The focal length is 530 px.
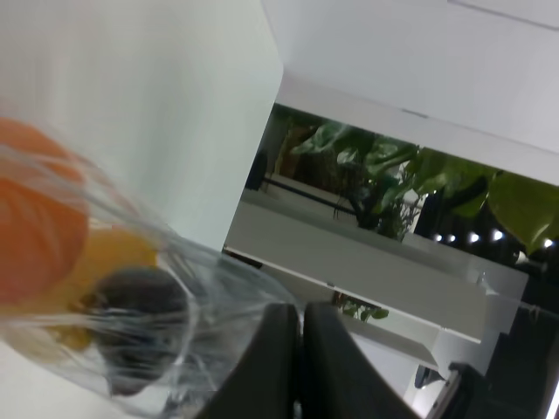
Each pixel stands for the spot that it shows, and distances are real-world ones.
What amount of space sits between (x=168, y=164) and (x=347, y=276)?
10.612 feet

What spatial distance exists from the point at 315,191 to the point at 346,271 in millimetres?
1061

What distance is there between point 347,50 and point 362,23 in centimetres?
9.5

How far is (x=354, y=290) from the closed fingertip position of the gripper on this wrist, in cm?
360.5

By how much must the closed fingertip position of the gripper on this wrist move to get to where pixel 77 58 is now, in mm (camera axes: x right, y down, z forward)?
(-135, -128, 214)

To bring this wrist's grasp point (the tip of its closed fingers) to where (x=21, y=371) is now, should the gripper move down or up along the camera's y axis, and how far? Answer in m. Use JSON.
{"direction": "down", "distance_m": 0.093}

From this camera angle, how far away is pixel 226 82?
63.8cm

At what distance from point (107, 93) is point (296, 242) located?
336.6 centimetres

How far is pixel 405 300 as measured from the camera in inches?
144.54

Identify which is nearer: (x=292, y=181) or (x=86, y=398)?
(x=86, y=398)

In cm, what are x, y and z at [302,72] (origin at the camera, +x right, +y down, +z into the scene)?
(2.9, -23.7, 89.5)

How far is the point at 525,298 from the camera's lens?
5433 mm

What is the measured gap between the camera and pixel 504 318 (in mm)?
5562

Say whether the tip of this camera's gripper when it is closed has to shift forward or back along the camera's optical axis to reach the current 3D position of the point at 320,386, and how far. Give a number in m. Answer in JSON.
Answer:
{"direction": "back", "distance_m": 0.030}

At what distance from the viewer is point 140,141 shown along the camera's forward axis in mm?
466

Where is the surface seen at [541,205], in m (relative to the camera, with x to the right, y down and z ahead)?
(0.759, -0.022, 1.580)

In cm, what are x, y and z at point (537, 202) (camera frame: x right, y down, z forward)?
(75.2, -3.0, 159.1)

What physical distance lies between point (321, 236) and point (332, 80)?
2.911 metres

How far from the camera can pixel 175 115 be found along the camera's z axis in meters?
0.519

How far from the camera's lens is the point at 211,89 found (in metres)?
0.596

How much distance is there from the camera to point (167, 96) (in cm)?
48.8

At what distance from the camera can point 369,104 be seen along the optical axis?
3.185 ft

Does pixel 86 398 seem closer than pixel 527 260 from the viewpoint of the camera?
Yes

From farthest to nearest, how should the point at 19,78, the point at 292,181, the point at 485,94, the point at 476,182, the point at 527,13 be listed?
the point at 292,181 → the point at 476,182 → the point at 485,94 → the point at 527,13 → the point at 19,78

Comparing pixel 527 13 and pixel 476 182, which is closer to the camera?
pixel 527 13

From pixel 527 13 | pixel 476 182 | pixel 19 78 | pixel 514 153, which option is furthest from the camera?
pixel 476 182

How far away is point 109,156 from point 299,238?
3340mm
